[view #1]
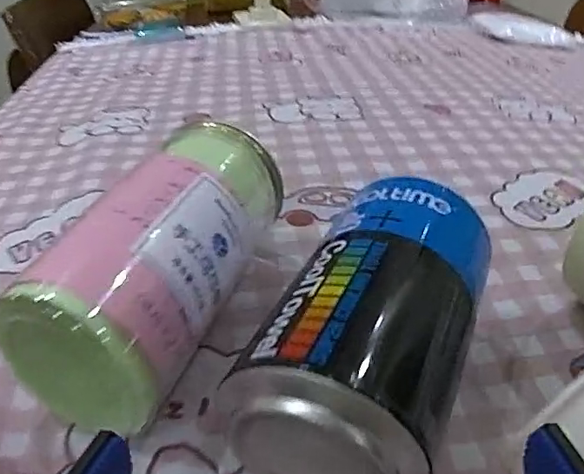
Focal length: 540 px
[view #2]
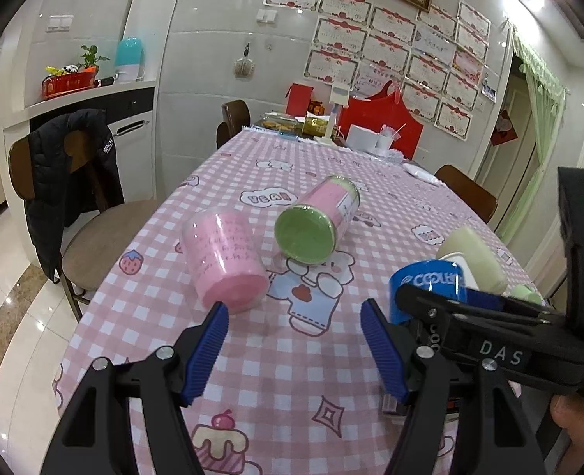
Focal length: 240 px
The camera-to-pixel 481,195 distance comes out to 77.8 cm.
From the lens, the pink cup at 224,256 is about 16.4 cm away.
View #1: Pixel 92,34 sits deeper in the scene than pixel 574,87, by 15.8 cm.
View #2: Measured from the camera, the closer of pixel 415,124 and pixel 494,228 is pixel 415,124.
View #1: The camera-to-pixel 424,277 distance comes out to 15.6 cm.
